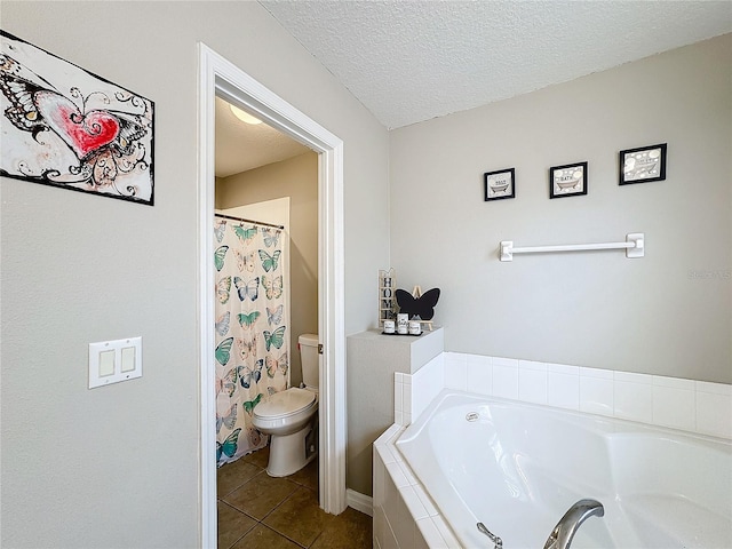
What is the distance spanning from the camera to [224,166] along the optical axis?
9.41ft

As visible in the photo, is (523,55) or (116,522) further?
(523,55)

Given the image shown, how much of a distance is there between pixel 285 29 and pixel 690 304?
89.2 inches

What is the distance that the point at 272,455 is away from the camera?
2062mm

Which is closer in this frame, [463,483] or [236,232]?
[463,483]

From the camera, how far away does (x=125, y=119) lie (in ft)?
2.65

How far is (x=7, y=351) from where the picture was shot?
0.63 m

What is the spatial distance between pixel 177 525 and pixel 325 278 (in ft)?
3.66

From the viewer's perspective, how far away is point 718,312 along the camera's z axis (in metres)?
1.39

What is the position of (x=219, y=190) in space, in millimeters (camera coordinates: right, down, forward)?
(-1570, -898, 3246)

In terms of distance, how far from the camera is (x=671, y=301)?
1.48 metres

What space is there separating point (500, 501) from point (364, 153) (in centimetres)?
201

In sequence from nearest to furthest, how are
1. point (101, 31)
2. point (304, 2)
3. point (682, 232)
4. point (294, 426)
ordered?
point (101, 31)
point (304, 2)
point (682, 232)
point (294, 426)

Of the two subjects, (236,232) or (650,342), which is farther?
(236,232)

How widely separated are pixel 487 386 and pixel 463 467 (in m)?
0.54

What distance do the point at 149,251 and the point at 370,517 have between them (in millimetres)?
1745

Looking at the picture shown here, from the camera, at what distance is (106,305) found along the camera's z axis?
78 centimetres

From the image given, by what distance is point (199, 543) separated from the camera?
98 centimetres

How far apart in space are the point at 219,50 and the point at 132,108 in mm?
428

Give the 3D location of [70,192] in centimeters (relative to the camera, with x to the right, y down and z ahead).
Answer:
(-70, -19, 72)

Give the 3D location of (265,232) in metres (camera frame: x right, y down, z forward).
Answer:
(-0.82, -0.34, 2.49)

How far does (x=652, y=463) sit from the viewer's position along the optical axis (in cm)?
140

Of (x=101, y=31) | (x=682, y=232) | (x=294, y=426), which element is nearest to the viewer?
(x=101, y=31)
